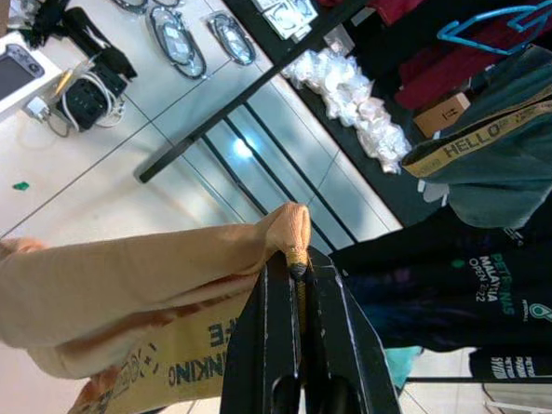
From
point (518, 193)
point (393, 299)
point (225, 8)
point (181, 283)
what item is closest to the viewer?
point (181, 283)

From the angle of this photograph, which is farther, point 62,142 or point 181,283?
point 62,142

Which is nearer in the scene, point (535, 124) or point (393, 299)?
point (535, 124)

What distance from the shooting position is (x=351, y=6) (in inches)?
23.73

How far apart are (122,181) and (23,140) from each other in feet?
0.700

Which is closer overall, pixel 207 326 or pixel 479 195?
pixel 207 326

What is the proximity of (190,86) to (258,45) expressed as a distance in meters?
0.367

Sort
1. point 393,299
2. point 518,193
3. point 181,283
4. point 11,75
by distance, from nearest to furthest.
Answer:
1. point 181,283
2. point 518,193
3. point 11,75
4. point 393,299

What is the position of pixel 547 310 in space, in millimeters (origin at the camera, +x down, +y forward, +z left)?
(207, 753, -545)

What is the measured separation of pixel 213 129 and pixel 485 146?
28.29 inches

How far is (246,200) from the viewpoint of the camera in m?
1.116

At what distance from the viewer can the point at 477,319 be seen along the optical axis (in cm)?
83.3

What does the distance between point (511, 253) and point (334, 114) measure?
821 millimetres

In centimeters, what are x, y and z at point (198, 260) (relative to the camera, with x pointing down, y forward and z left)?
(1.7, 11.8, 2.4)

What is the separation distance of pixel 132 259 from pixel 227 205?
0.930 metres

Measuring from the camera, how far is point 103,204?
2.793ft

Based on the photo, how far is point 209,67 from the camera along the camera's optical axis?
115.6 cm

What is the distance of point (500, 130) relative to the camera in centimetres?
61.8

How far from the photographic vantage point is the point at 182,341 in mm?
129

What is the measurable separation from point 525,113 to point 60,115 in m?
0.909

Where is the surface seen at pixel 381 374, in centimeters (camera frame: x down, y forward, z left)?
(3.1, 6.9, -1.9)

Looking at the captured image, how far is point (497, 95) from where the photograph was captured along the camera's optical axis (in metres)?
0.676

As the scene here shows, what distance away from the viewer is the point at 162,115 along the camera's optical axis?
3.289ft
